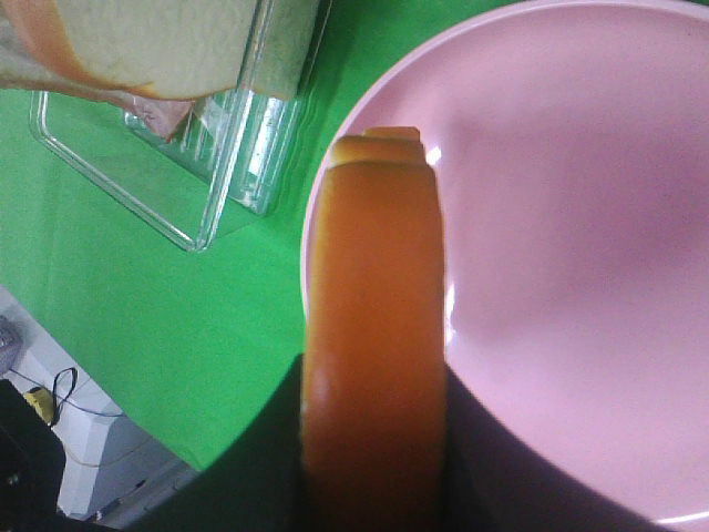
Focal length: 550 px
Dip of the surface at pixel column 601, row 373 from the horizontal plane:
2°
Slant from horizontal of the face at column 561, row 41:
51°
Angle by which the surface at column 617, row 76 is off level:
22°
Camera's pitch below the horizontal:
54°
